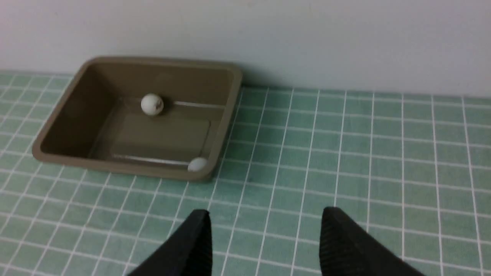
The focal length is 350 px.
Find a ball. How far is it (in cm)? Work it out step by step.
Position in the image: (152, 102)
Endpoints: (143, 96), (159, 112)
Apparent span = sqrt((159 - 143)^2 + (112 - 96)^2) = 23 px
Real span: about 4.1 cm
Depth = focal length * real span / apparent span = 350 * 4.1 / 23 = 62.4 cm
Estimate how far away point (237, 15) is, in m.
0.532
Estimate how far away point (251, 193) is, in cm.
55.7
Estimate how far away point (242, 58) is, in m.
0.617
